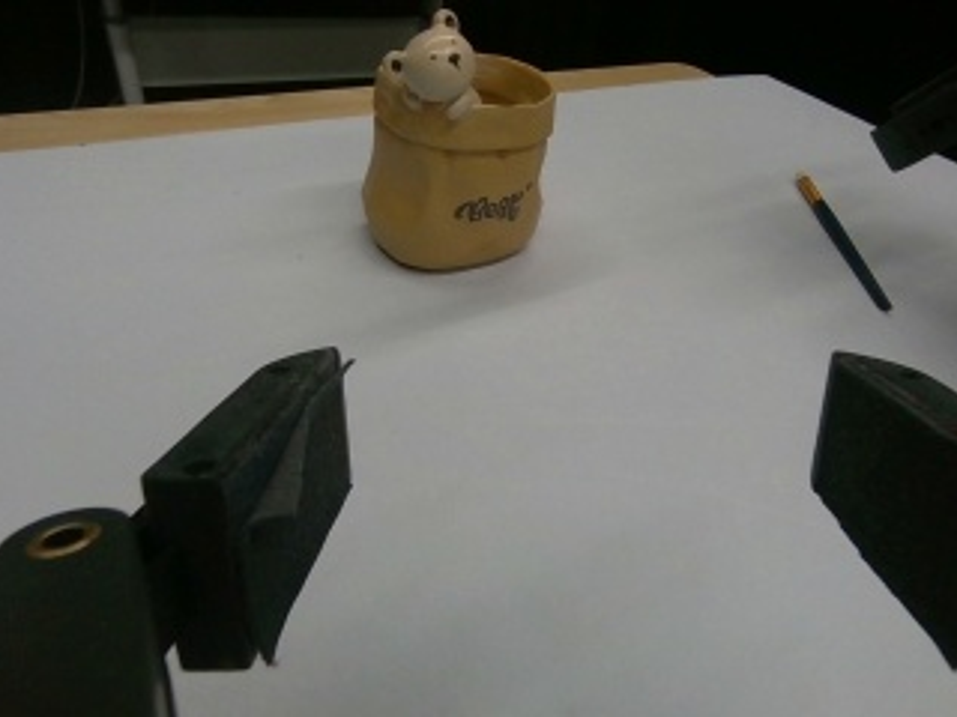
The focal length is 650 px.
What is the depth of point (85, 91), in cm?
143.9
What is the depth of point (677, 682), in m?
0.173
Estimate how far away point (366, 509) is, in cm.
20.0
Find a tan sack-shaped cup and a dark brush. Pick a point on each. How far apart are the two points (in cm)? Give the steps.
Tan sack-shaped cup: at (459, 171), depth: about 27.0 cm
Dark brush: at (841, 240), depth: about 38.3 cm
Offset in the image plane: about 21.6 cm
Depth offset = 38.3 - 27.0 = 11.3 cm
Distance = sqrt(offset in the image plane^2 + depth offset^2) = sqrt(21.6^2 + 11.3^2) = 24.4 cm
